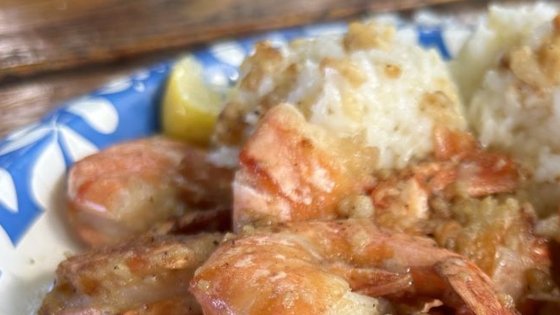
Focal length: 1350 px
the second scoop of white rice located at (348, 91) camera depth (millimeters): 375
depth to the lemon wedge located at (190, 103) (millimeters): 425
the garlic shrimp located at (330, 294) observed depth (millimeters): 324
